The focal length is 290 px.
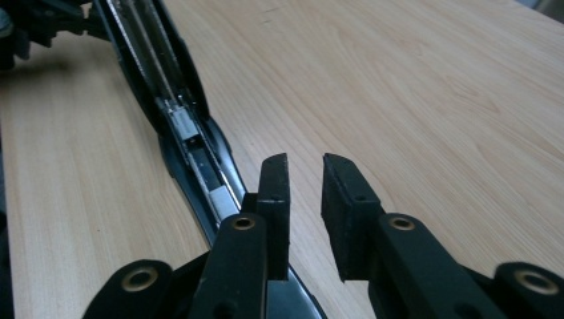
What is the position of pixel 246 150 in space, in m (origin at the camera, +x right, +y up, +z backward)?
(-0.030, 0.007, -0.252)

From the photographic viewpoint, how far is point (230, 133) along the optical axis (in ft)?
0.861

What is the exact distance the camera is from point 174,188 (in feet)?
0.761

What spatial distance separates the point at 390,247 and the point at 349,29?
0.341m

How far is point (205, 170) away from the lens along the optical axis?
194 millimetres

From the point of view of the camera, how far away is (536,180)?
9.15 inches

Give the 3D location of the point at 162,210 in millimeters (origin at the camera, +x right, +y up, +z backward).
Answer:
(-91, -40, -221)

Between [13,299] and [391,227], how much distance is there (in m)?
0.243

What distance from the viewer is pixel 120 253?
20.4cm

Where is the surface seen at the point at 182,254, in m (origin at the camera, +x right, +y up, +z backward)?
(-0.069, -0.067, -0.203)

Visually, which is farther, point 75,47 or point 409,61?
point 75,47

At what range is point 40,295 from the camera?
18.8cm

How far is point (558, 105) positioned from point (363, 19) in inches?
8.71

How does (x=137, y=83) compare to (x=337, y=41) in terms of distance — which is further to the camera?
(x=337, y=41)

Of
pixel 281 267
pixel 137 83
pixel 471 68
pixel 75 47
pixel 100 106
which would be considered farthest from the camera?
pixel 75 47

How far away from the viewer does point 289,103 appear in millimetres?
283

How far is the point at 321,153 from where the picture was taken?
0.819 ft

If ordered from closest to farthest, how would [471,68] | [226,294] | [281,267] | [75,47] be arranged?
[226,294] → [281,267] → [471,68] → [75,47]

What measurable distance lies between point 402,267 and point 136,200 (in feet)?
0.720

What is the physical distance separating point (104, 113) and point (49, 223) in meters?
0.112

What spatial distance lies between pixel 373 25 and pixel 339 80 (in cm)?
11.0

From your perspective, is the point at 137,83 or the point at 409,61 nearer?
the point at 137,83

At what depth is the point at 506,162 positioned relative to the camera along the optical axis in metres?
0.242
